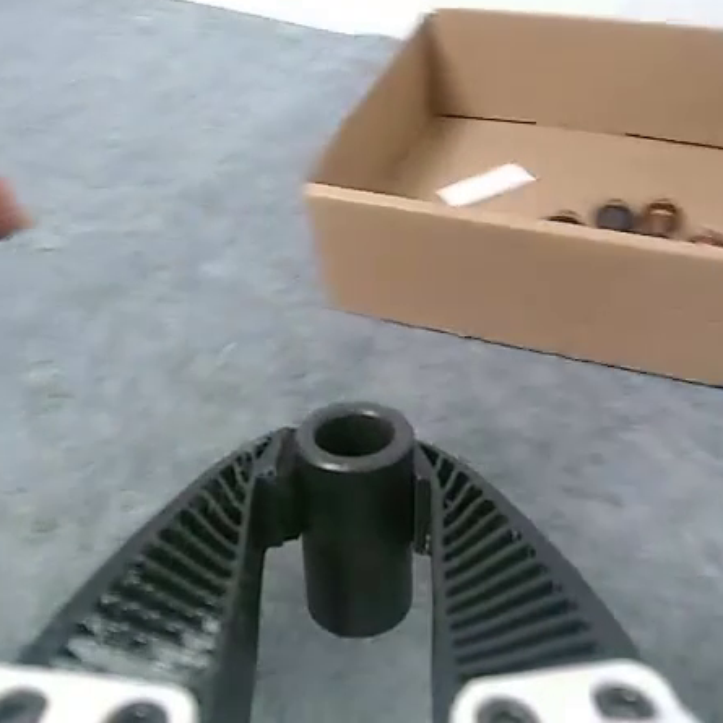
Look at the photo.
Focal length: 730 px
Not the length, the width: how wide is the black sleeve (millimeters)? Roughly is fine.
22 millimetres or so.
Where along the depth axis is the cardboard box, counting from the camera (millimeters)? Roughly is fine.
It's roughly 296 millimetres from the lens.
What's the real length of the black sleeve, longest dimension (millimeters)? Roughly is fine.
Approximately 43 millimetres.
Given the black sleeve and the white label, return the one closer to the camera.
The black sleeve is in front.
